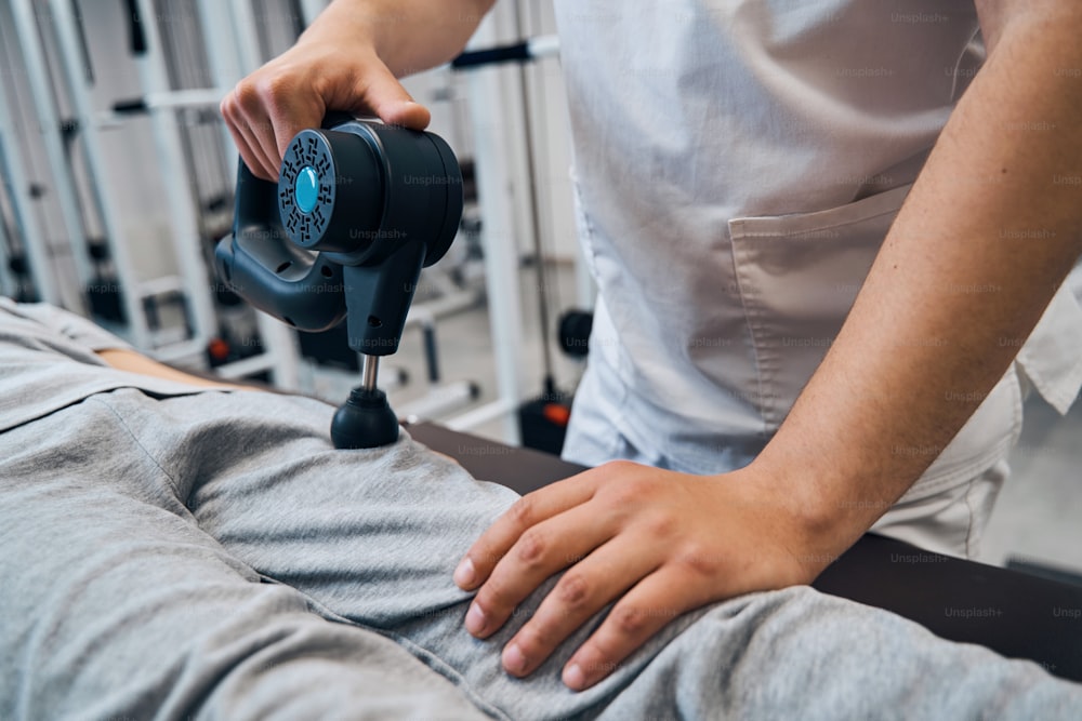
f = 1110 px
From where the picture was taken, the massage percussion gun near column 345, row 245 is about 693 millimetres away.
Along the optical axis, the black massage gun head near column 369, row 191 is offset behind the spot at column 1025, row 135 by 97 millimetres.
The z-distance from the camera to the shirt pocket is 794 millimetres.
The estimated depth of the spot at column 672, row 310 from the camera is 833 millimetres.
